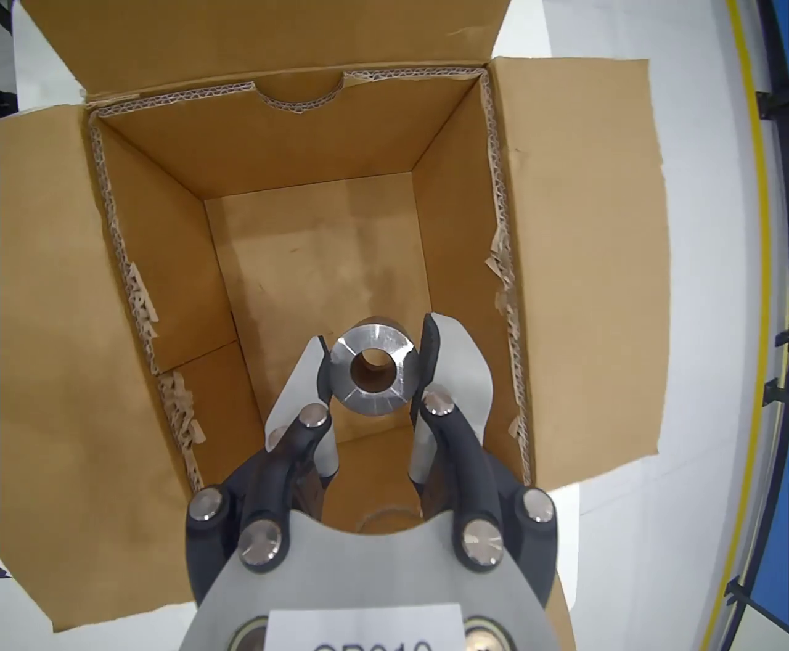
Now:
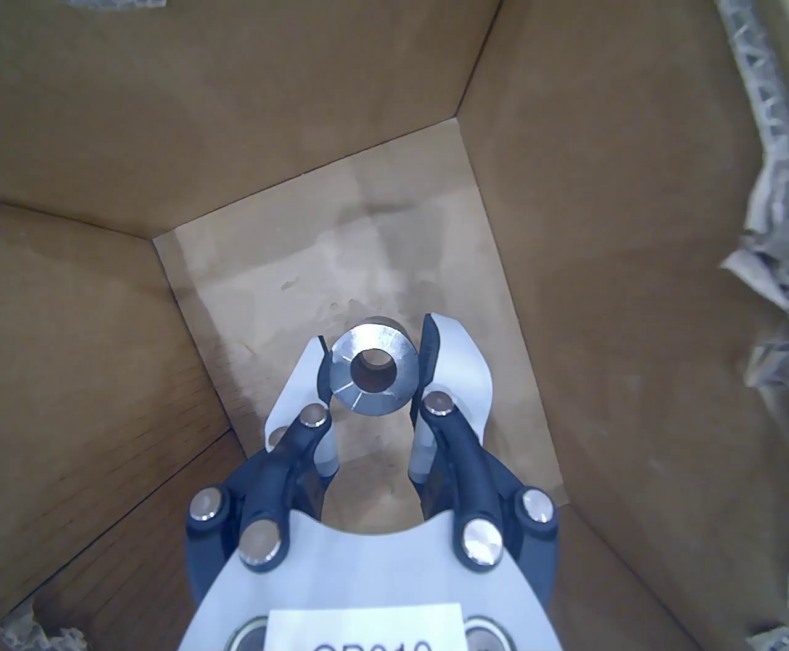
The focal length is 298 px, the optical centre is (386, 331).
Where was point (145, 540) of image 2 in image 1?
[203, 377]
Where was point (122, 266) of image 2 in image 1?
[193, 216]
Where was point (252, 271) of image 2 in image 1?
[271, 237]
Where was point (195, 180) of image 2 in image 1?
[257, 175]
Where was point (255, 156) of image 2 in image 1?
[297, 171]
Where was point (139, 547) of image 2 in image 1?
[201, 378]
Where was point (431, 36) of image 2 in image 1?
[405, 140]
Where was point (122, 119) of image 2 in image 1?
[251, 144]
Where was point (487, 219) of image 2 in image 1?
[421, 233]
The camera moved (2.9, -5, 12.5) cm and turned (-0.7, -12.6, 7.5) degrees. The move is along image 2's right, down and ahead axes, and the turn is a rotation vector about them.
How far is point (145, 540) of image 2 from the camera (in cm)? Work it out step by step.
Match in image 1: (203, 377)
Lens distortion: too large to triangulate
Estimated depth ≈ 13.5 cm
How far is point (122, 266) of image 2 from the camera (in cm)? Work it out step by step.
Match in image 1: (193, 216)
Lens distortion: too large to triangulate
Estimated depth ≈ 16.9 cm
